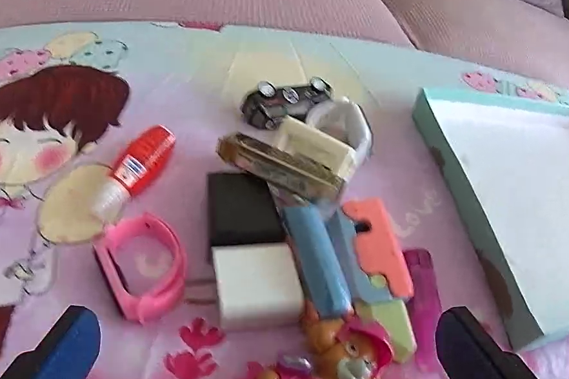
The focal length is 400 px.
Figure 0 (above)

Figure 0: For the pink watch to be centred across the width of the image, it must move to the right.
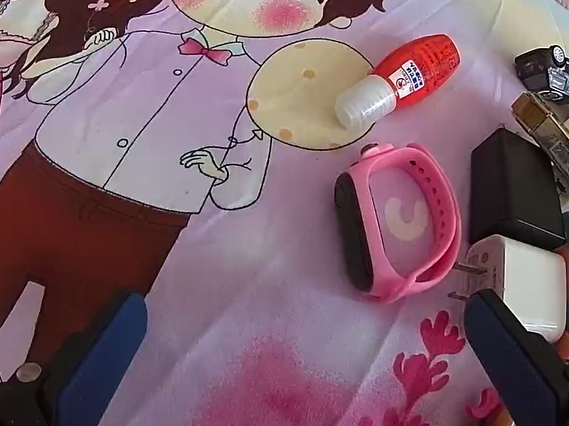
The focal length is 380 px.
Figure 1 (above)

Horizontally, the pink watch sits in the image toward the right.
